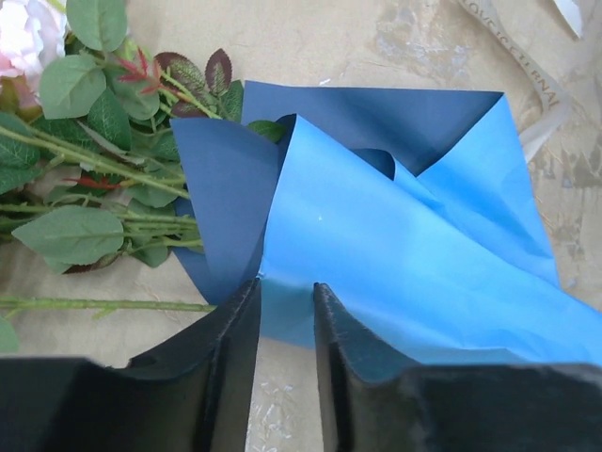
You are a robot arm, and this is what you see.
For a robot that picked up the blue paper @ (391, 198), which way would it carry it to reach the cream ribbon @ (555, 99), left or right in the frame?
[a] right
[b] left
a
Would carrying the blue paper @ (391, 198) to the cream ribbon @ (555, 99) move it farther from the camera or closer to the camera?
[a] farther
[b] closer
a
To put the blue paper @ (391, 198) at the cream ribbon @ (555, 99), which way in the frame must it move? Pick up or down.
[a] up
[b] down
a
